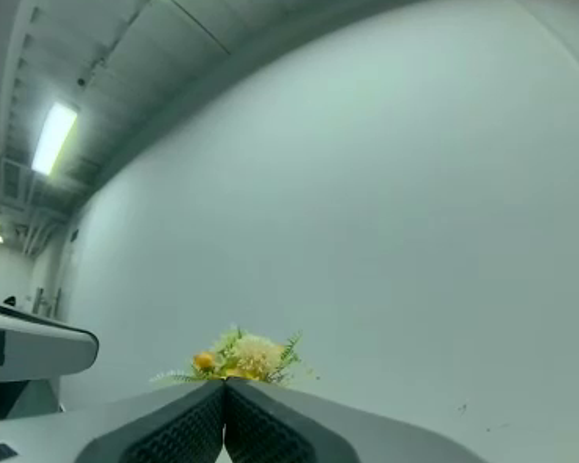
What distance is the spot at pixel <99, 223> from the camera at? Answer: Around 127.6 centimeters.
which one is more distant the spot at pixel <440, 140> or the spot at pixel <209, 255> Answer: I think the spot at pixel <209, 255>.
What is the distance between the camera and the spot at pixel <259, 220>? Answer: 67.1 centimeters from the camera.
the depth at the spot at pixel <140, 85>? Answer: The spot at pixel <140, 85> sits about 128.0 centimeters away.
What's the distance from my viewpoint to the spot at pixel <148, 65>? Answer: It's about 117.0 centimeters away.
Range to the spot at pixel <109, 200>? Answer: I'd say 132.4 centimeters.
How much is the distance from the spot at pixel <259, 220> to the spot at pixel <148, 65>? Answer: roughly 138.1 centimeters
